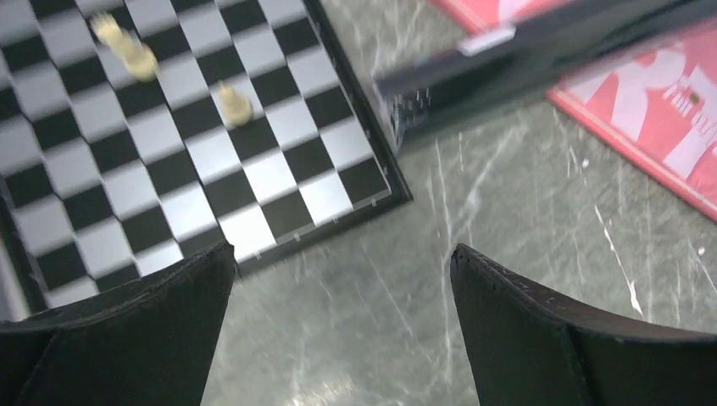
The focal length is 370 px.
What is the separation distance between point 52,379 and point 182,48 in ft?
1.046

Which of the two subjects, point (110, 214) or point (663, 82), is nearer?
point (110, 214)

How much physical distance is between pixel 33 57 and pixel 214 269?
0.319 metres

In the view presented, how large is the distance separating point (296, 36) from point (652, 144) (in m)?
0.343

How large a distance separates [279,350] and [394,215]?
15.5 centimetres

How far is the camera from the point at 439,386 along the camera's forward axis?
32.0cm

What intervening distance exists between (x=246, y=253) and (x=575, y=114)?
330 mm

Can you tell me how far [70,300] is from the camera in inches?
11.21

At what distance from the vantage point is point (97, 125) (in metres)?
0.302

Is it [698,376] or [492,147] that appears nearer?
[698,376]

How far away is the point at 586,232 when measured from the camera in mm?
348

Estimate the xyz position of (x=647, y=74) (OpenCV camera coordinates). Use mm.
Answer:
(273, -122, 344)

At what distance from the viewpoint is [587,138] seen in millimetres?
359

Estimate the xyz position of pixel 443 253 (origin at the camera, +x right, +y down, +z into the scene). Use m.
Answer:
(0.078, 0.046, 0.335)

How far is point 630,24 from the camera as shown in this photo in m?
0.287

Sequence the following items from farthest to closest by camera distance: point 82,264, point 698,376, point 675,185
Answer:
point 675,185 → point 82,264 → point 698,376

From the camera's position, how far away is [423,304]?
328 millimetres

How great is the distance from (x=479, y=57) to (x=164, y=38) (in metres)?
0.265

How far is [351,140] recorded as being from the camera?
1.045 feet

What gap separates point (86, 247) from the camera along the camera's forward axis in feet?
0.951

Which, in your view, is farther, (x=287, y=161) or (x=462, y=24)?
(x=462, y=24)

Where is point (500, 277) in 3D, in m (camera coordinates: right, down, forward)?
(0.040, 0.021, 0.103)

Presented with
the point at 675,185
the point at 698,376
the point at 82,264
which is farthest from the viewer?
the point at 675,185
